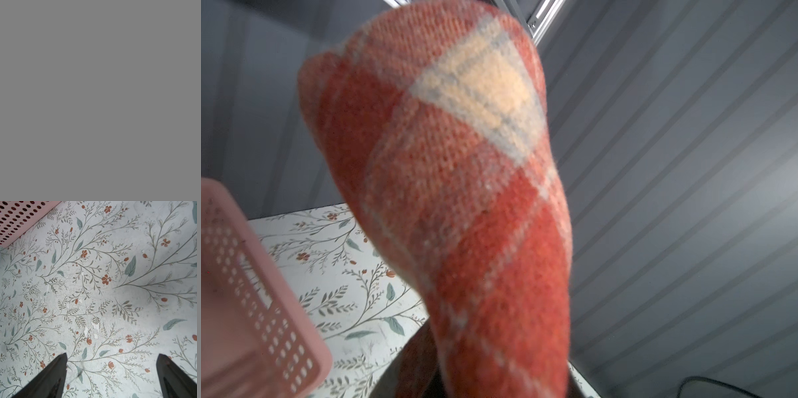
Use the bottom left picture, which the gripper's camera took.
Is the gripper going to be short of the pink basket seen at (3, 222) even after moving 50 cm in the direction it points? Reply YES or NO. NO
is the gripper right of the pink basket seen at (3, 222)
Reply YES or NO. YES
